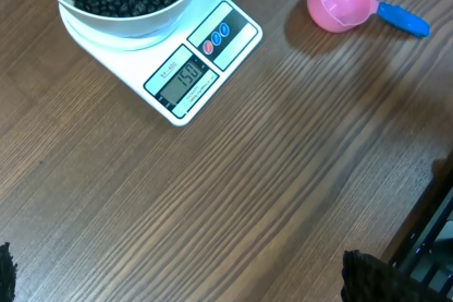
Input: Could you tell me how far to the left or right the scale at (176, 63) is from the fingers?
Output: 1.0 centimeters to the left
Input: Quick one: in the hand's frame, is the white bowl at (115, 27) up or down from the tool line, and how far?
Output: 2.4 centimeters up
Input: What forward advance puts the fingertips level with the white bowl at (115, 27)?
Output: about 26.7 centimeters
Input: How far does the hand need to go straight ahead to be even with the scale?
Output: about 31.2 centimeters
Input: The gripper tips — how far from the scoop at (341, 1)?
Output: about 42.4 centimeters
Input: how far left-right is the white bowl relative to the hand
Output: 6.5 centimeters to the left
